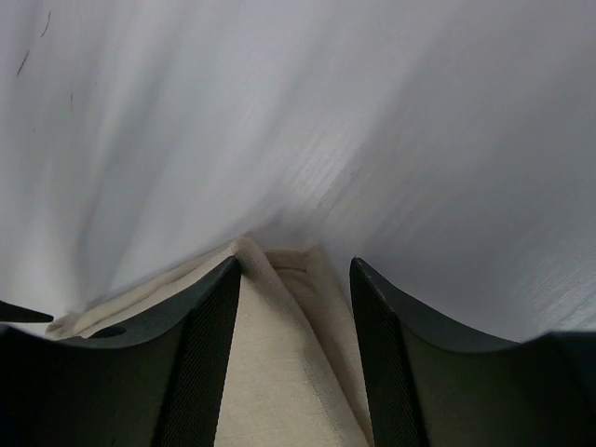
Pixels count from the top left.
1. Range to the napkin at (279, 372)? Report lengths in millimetres. Don't use digits.
one hundred seventy millimetres
2. Between the spot at (379, 118) and the spot at (162, 254), which is further from where the shot was taken?
the spot at (162, 254)
3. Quick one: depth of the spot at (287, 213)? Report lengths in millimetres. Don't use digits.
one hundred sixty-four millimetres
4. As seen in the photo, which lies farther from the camera: the spot at (84, 102) or the spot at (526, 201)?
the spot at (84, 102)
5. How far away does the spot at (216, 138) sit from the point where this was shot? Report lengths in millimetres. Don't use digits.
one hundred seventy-eight millimetres
6. Find the distance between the spot at (337, 394) and the camera. Report lengths in millimetres. Don't use digits.
one hundred fifty-five millimetres
